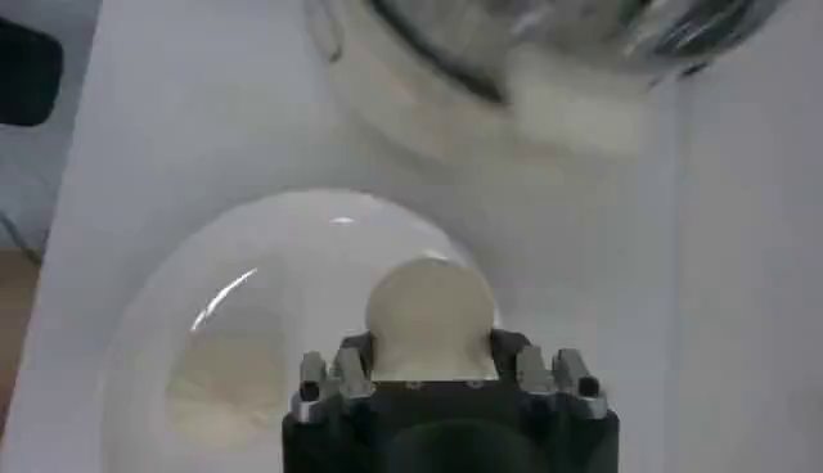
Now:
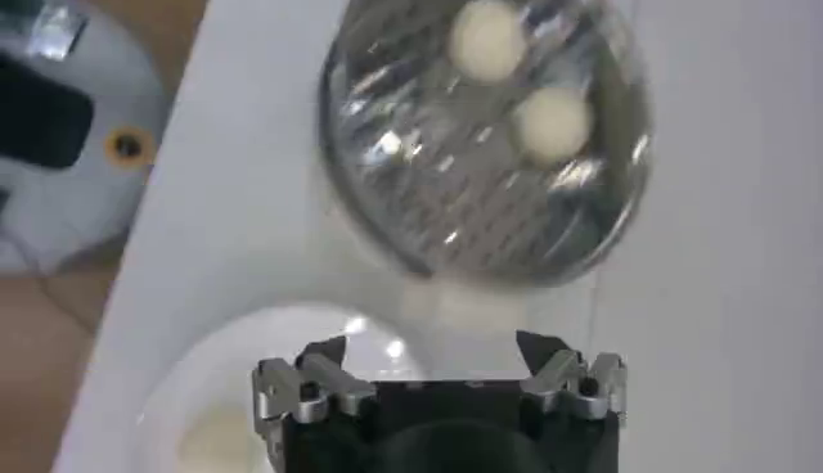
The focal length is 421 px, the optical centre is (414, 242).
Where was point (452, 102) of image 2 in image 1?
out of view
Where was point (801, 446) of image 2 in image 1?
out of view
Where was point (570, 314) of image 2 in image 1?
[654, 206]
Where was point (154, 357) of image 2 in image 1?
[126, 277]
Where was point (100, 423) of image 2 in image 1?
[61, 366]
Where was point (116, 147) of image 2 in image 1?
hidden
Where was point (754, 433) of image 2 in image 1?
out of view
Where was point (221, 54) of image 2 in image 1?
out of view
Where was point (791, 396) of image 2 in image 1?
out of view
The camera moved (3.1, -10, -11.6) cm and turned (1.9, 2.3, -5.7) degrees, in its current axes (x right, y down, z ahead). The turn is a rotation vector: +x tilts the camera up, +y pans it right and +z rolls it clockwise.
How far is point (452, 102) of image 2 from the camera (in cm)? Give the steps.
In image 1: out of view, so can't triangulate
Depth by eye ≈ 39.4 cm
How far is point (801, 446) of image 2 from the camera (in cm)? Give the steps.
In image 1: out of view, so can't triangulate
Depth by eye ≈ 72.8 cm
